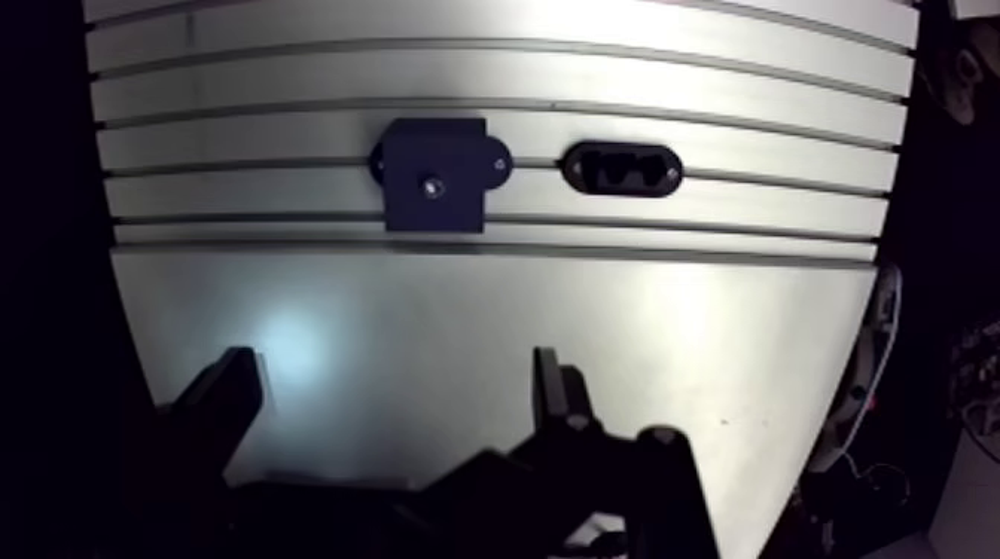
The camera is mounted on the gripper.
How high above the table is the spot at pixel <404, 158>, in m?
Its height is 0.066 m.

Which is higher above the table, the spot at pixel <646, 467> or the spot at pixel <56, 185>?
The spot at pixel <646, 467> is higher.

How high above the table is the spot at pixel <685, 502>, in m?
It's 0.395 m up.

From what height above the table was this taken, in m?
It's 0.467 m up.

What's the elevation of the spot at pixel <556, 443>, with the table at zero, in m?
Its height is 0.374 m.

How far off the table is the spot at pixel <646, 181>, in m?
Its height is 0.034 m.

